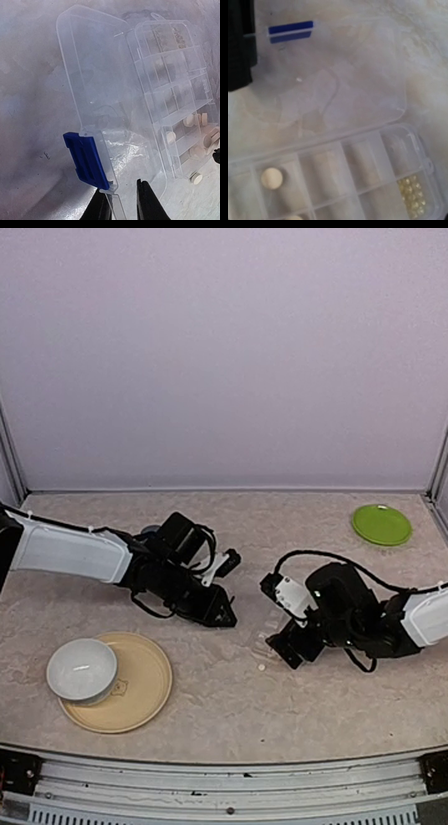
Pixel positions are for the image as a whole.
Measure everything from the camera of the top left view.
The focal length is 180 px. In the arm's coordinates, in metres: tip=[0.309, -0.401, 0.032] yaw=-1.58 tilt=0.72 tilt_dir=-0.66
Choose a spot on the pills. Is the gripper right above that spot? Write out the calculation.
Pills: at (190, 119)
Spot straight below the gripper: (108, 177)
Offset right in the picture ≈ 0.085 m
Offset up in the picture ≈ 0.038 m
Picture right, in the arm's axes = (cos(yaw), sin(yaw)) = (cos(-1.58), sin(-1.58)) = (-0.009, -1.000)
Picture up, in the arm's axes = (-sin(yaw), cos(yaw)) = (1.000, -0.009)
Move = offset right * picture right + offset up * picture up = 0.085 * (-0.009, -1.000) + 0.038 * (1.000, -0.009) = (0.037, -0.085) m
Target = tip + move = (0.309, -0.401) + (0.037, -0.085) = (0.346, -0.486) m
Distance to move = sqrt(0.037^2 + (-0.085)^2) = 0.093 m
Lined up (within 0.02 m)? 0.093 >= 0.02, so no
